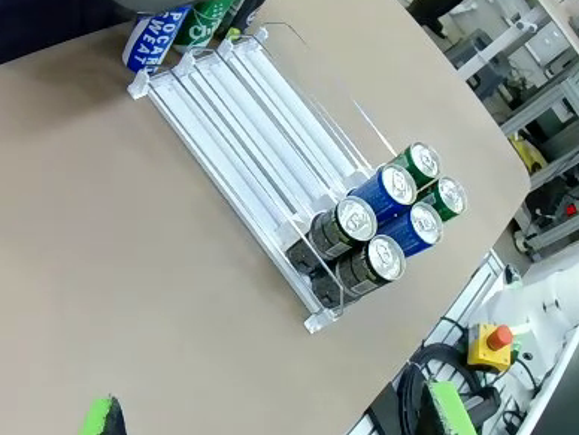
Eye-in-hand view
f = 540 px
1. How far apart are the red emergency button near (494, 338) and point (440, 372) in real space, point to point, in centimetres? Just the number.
11.6
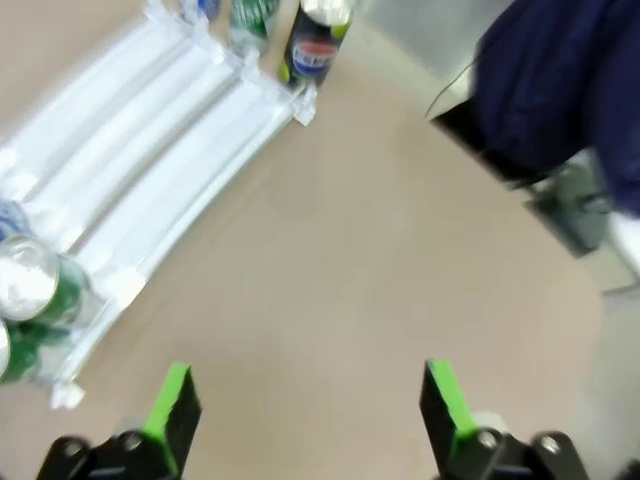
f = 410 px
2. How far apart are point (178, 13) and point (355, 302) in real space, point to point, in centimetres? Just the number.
38.9
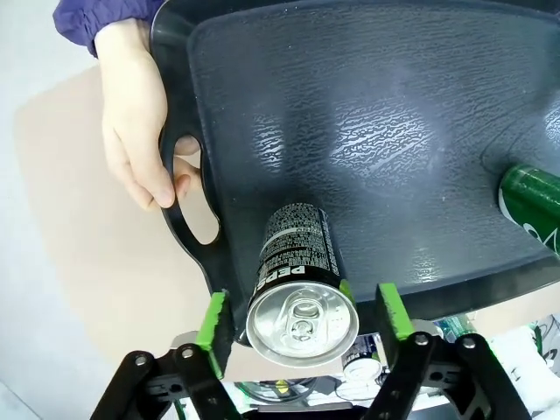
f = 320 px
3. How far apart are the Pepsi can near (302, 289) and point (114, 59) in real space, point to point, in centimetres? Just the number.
19.5
